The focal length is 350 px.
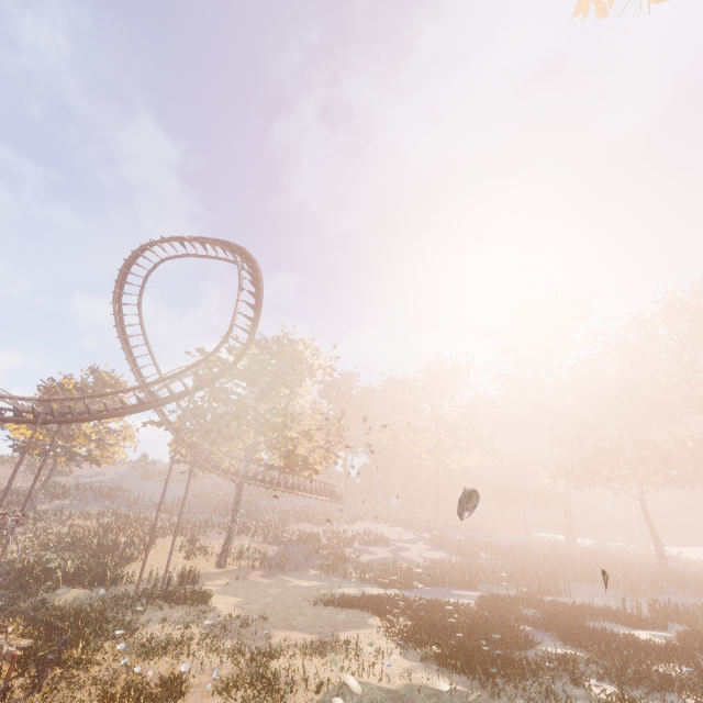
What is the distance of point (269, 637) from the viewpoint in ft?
45.5

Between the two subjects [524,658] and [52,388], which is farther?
[52,388]

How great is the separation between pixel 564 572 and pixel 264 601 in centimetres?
3000

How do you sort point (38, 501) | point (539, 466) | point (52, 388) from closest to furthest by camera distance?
point (52, 388) < point (38, 501) < point (539, 466)

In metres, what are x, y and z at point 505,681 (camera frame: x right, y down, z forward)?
(4.10, 8.77, 9.34)

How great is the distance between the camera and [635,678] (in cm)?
994

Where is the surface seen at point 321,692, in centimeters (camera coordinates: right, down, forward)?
(-74, 830, 855)

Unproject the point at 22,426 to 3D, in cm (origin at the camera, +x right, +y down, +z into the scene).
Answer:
(-3080, 704, 3291)

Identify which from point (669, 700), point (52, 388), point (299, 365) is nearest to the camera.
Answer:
point (669, 700)

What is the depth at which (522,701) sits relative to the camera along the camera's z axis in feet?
27.3

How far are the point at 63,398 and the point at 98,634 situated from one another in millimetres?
12312

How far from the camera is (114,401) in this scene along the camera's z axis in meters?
39.2

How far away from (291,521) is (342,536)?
974 centimetres

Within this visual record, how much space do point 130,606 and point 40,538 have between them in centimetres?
2328

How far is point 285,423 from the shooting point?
30391 mm

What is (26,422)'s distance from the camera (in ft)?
63.0

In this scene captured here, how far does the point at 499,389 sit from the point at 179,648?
157ft

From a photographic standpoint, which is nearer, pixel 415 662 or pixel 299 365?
pixel 415 662

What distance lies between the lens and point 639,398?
40500mm

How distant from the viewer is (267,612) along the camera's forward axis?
1680cm

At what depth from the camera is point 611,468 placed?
3925cm

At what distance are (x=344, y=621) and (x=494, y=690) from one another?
8.81m

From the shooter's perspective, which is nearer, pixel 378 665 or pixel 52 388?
pixel 378 665
